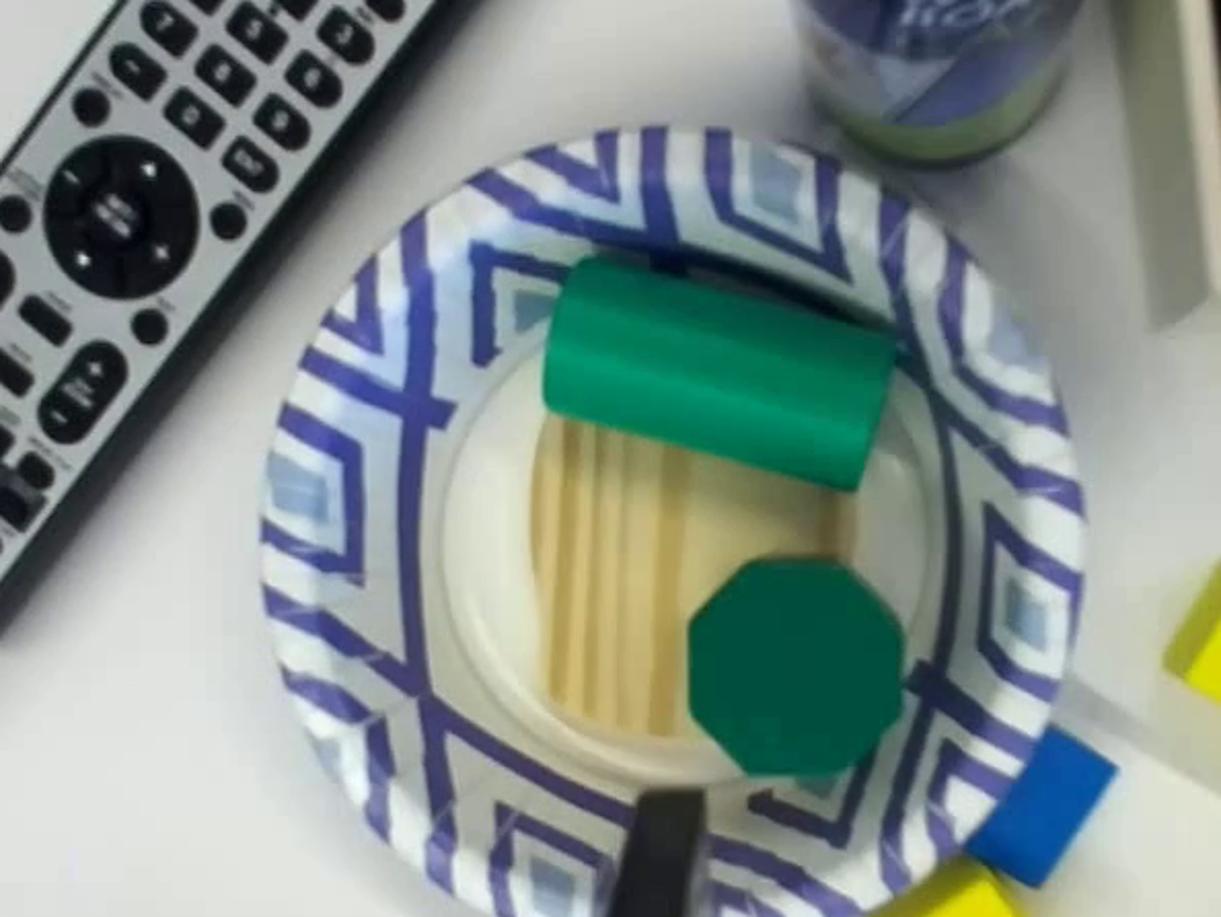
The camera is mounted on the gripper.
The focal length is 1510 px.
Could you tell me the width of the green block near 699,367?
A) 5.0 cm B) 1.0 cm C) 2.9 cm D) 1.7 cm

C) 2.9 cm

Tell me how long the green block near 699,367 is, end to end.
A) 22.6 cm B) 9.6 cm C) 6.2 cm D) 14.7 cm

C) 6.2 cm

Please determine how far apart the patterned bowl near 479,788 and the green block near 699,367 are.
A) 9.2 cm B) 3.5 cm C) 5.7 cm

A) 9.2 cm

